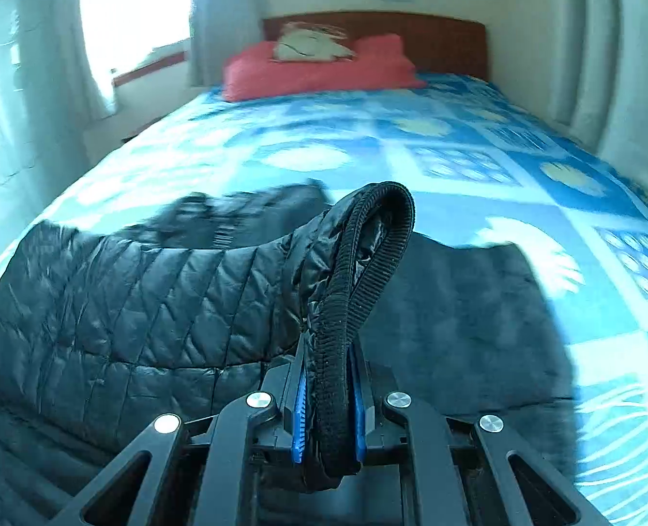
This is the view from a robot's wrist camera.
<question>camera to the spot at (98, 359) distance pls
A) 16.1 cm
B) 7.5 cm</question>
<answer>A</answer>
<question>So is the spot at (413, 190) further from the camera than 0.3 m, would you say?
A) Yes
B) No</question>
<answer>A</answer>
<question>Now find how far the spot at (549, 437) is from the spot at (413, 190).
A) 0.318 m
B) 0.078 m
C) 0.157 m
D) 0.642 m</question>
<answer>A</answer>
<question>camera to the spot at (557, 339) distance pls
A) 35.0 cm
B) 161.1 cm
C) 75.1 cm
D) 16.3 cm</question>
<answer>D</answer>
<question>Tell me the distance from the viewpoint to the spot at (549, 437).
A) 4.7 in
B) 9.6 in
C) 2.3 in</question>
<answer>A</answer>
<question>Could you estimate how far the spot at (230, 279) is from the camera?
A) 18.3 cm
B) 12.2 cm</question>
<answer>A</answer>
